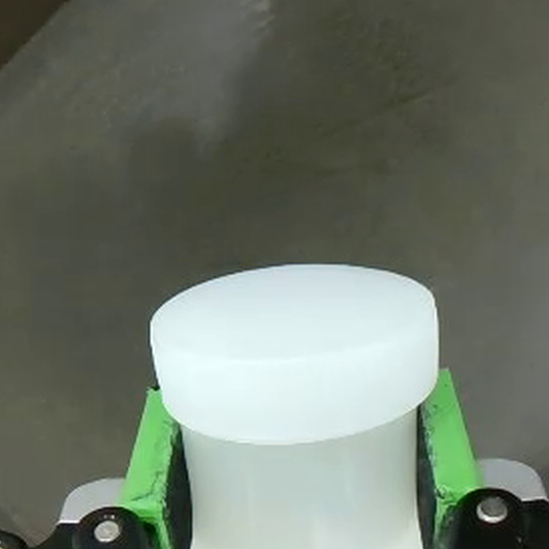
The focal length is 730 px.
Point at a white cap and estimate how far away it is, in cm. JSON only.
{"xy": [283, 353], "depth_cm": 10.9}
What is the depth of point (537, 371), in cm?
26.3
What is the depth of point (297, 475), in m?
0.11
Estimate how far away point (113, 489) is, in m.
0.12
